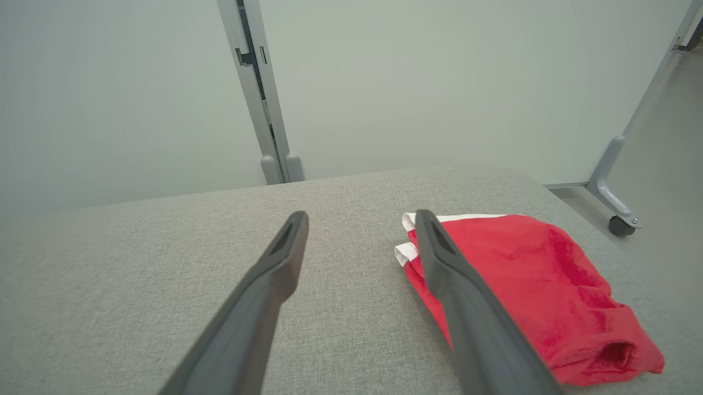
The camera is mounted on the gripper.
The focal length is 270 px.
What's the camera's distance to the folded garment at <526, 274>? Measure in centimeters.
The camera sees the folded garment at <526, 274> at a depth of 22.2 cm.
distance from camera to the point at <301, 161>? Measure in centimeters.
Looking through the camera, the point at <301, 161> is about 77.3 cm away.
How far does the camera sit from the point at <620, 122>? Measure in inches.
From the lens, the point at <620, 122> is about 31.4 in away.
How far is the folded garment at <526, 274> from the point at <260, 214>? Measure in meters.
The actual distance between the folded garment at <526, 274> and the point at <260, 214> is close to 0.298 m.
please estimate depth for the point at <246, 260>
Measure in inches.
The point at <246, 260> appears at a camera distance of 11.3 in.
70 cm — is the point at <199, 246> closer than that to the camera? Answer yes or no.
Yes.
